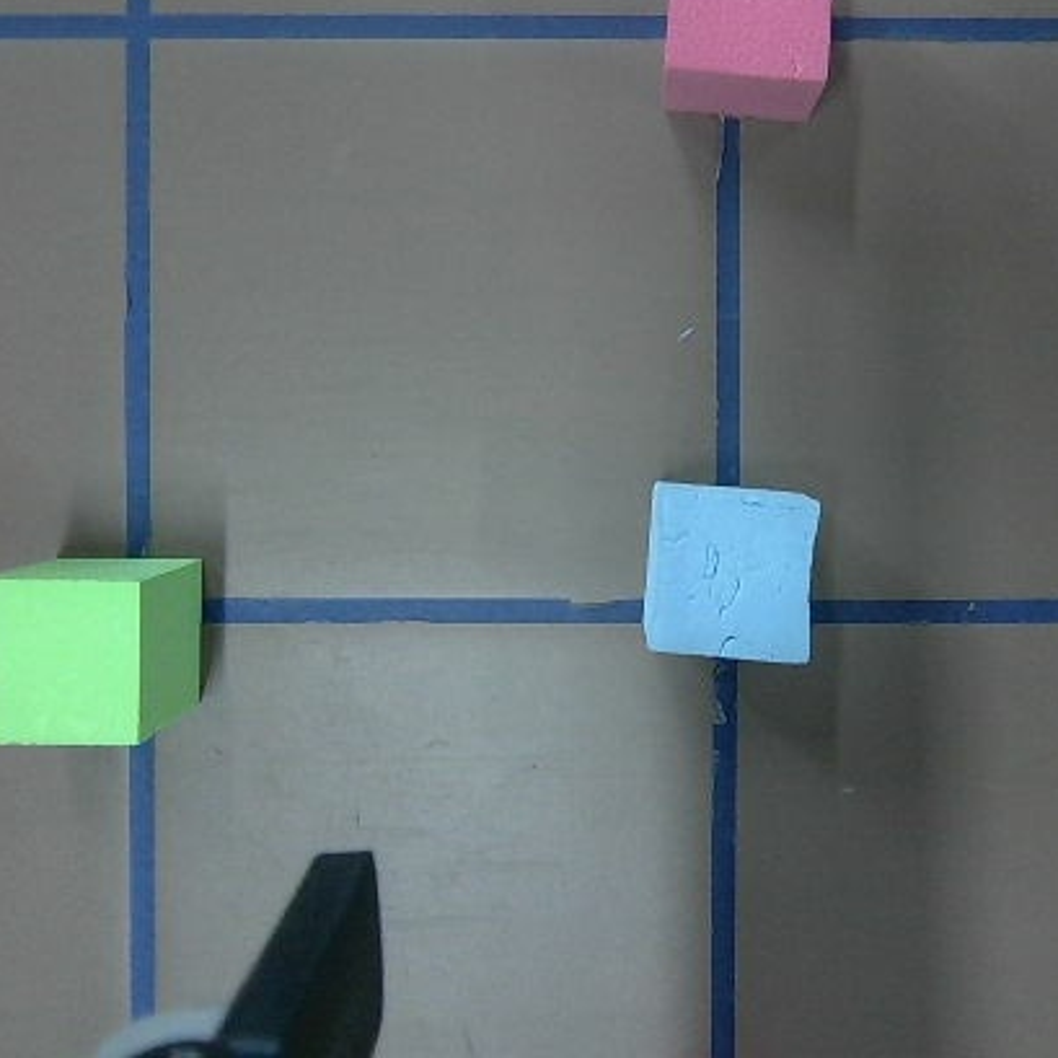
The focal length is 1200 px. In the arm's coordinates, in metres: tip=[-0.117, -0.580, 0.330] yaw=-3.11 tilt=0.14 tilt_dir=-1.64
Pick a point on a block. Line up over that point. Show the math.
Block: at (748, 21)
Spot straight below the gripper: (674, 620)
Offset right in the picture ≈ 0.031 m
Offset up in the picture ≈ 0.214 m
Picture right, in the arm's axes = (cos(yaw), sin(yaw)) = (cos(-3.11), sin(-3.11)) = (-1.000, -0.032)
Picture up, in the arm's axes = (-sin(yaw), cos(yaw)) = (0.032, -1.000)
Move = offset right × picture right + offset up × picture up = 0.031 × (-1.000, -0.032) + 0.214 × (0.032, -1.000) = (-0.024, -0.215) m
Target = tip + move = (-0.117, -0.580) + (-0.024, -0.215) = (-0.141, -0.795) m
Length of the move = √((-0.024)² + (-0.215)²) = 0.216 m
Lined up before moving (within 0.02 m)? 0.216 ≥ 0.02, so no
